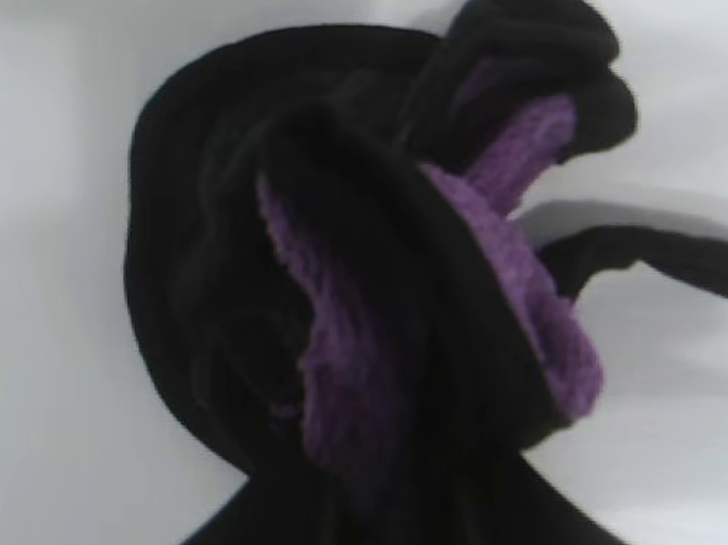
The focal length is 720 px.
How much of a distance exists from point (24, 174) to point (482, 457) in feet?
0.396

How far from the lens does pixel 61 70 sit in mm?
153

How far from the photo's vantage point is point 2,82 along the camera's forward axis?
0.156 m

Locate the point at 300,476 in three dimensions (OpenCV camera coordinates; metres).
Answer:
(-0.007, 0.024, 0.087)

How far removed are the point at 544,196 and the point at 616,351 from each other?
33mm

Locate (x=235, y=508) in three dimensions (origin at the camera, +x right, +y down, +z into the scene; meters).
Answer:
(-0.014, 0.026, 0.080)

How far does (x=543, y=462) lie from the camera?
148 millimetres

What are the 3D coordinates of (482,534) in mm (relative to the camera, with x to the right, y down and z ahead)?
(12, 26, 74)

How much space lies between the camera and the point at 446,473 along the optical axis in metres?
0.088

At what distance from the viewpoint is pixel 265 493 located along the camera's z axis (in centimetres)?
8.3

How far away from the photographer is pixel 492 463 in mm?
89

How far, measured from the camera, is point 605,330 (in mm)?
141

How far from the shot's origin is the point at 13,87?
0.511 feet

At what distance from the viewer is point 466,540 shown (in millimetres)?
73
